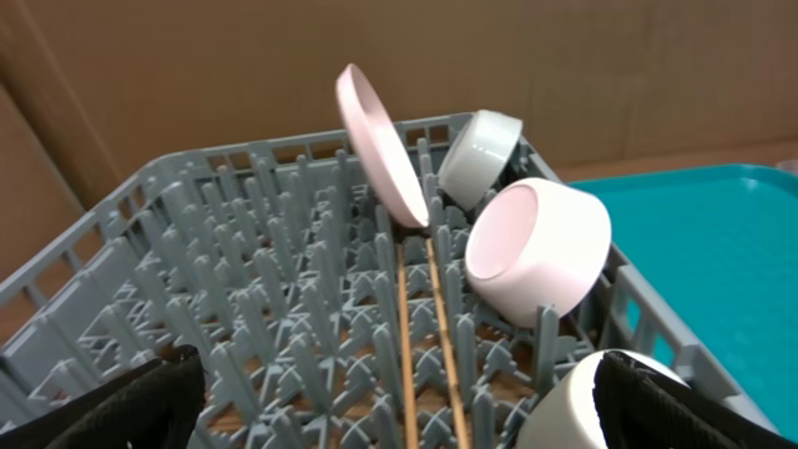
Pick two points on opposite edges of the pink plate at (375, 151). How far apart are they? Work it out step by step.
True span ≈ 16.1 cm
Edge pixels: (342, 73), (418, 226)
Span in the image = √((418 - 342)² + (226 - 73)²) = 171 px
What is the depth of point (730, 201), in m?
0.47
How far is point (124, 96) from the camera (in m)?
0.58
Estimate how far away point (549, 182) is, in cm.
30.3
